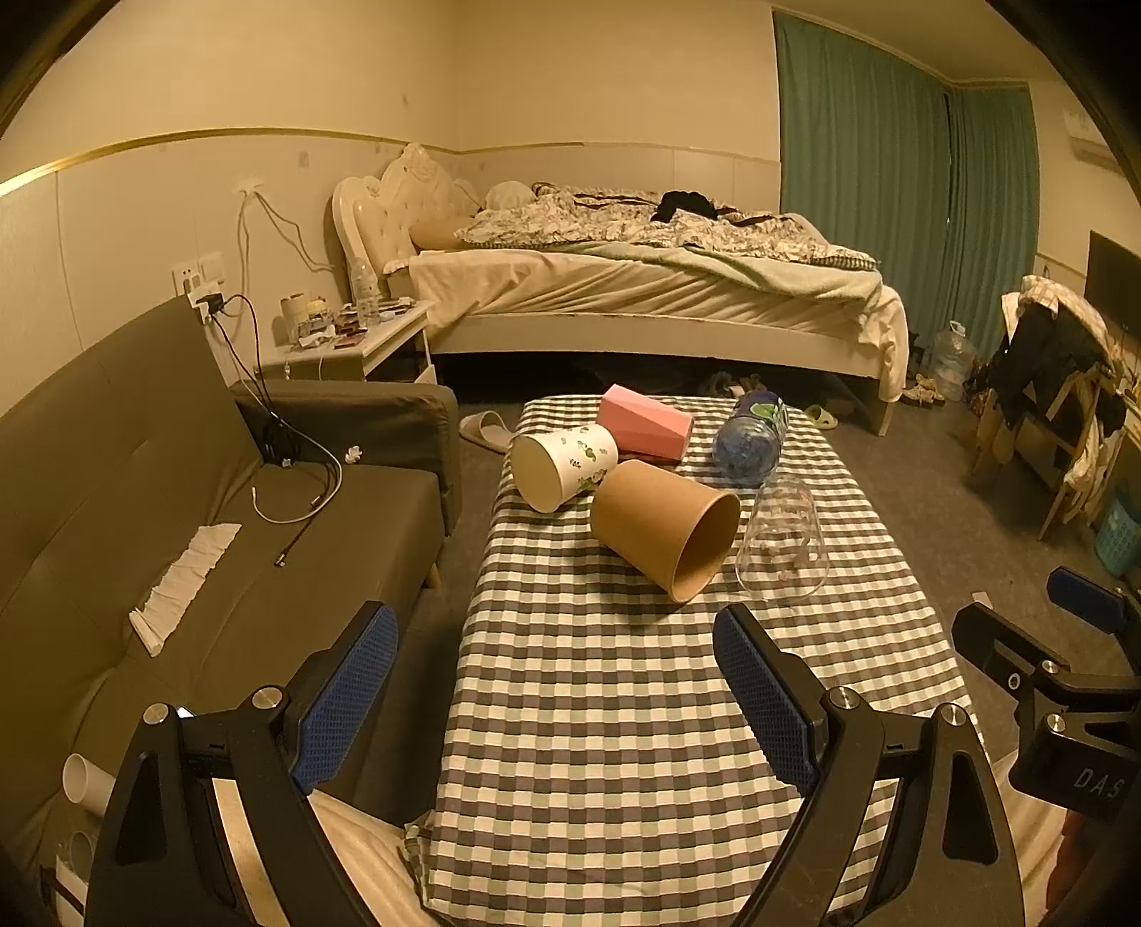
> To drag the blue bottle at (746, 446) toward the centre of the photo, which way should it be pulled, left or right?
Left
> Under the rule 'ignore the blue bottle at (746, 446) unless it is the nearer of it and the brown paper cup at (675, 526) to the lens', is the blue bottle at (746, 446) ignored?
Yes
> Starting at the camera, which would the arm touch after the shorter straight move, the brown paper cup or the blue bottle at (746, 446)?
The brown paper cup
